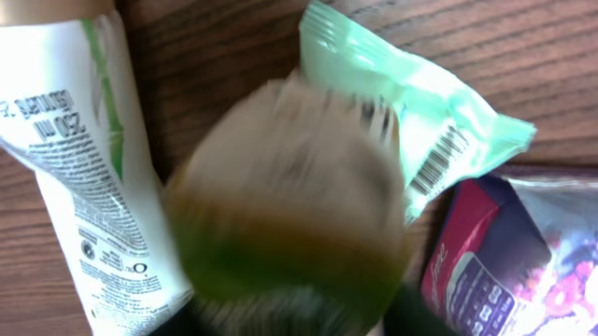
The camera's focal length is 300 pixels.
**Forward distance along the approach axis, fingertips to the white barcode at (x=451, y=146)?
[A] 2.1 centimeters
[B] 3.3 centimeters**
A

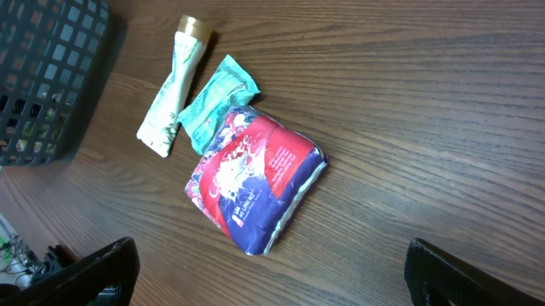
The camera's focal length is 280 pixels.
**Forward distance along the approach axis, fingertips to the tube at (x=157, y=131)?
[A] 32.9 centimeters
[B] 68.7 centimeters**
A

